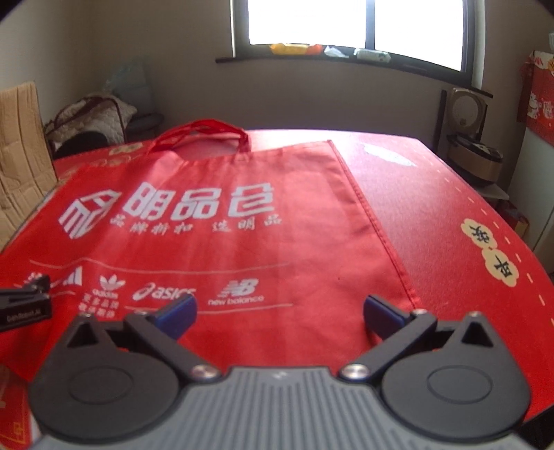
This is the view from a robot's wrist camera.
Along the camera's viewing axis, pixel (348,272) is 8 inches out.
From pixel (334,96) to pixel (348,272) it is 46 inches.
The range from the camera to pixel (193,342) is 6 inches.
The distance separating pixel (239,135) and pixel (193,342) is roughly 17 inches.
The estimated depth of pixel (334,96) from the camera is 44 inches.
